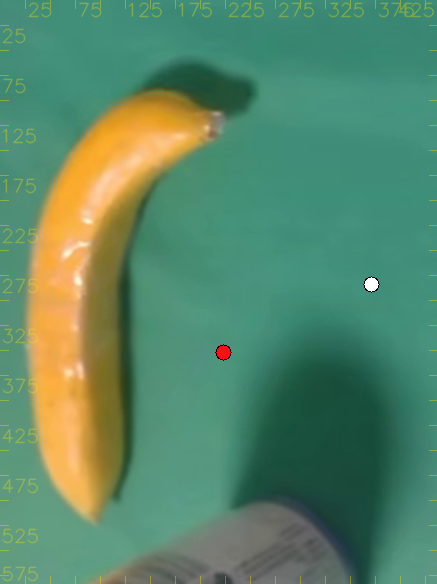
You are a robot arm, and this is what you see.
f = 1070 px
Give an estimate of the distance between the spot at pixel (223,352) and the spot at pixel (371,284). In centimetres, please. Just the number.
7.3
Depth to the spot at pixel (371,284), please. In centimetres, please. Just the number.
38.8
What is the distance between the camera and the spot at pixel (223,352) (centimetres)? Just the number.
43.1
